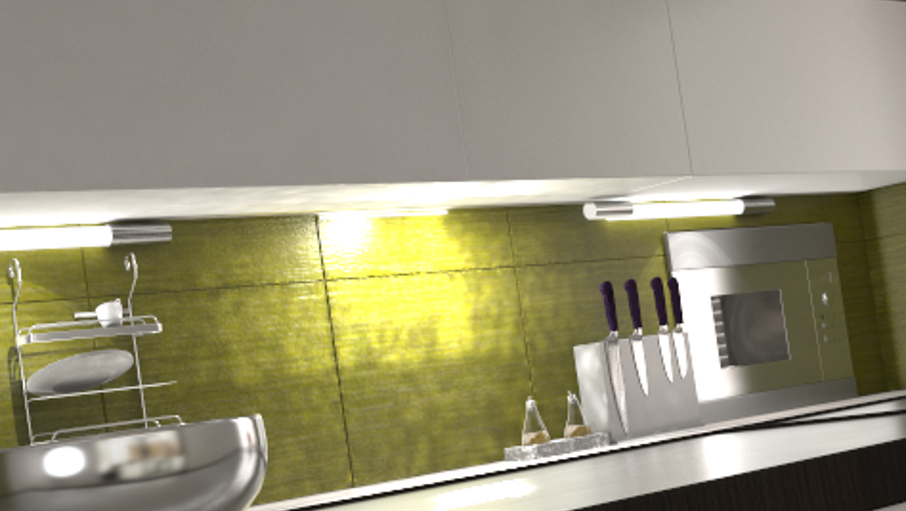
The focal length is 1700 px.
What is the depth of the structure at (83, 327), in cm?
292.7
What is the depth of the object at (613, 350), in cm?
367.1
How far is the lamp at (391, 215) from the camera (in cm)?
347.4
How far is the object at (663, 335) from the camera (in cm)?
378.7
